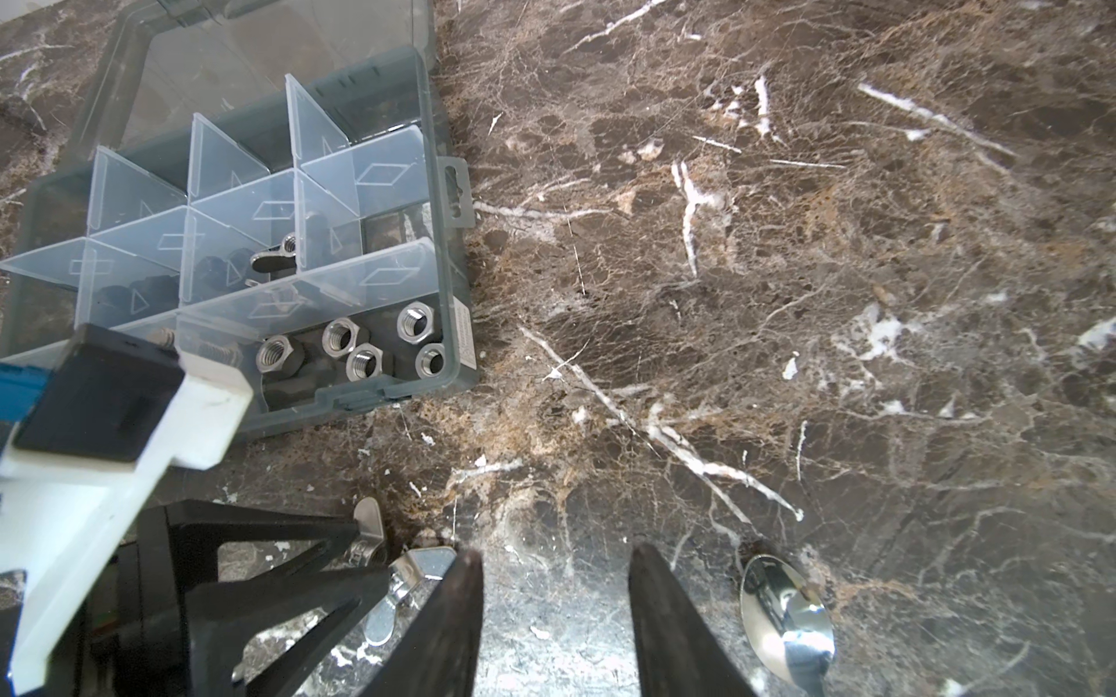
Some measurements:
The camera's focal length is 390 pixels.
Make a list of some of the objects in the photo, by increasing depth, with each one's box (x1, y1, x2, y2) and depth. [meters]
1. shiny metal utensil: [740, 555, 835, 697], 0.167 m
2. silver hex nut: [415, 343, 445, 378], 0.234 m
3. silver hex nut: [345, 343, 394, 382], 0.242 m
4. silver hex nut: [396, 301, 441, 344], 0.246 m
5. silver hex nut: [321, 317, 369, 359], 0.249 m
6. clear plastic organizer box: [0, 48, 477, 437], 0.250 m
7. silver hex nut: [256, 335, 305, 379], 0.255 m

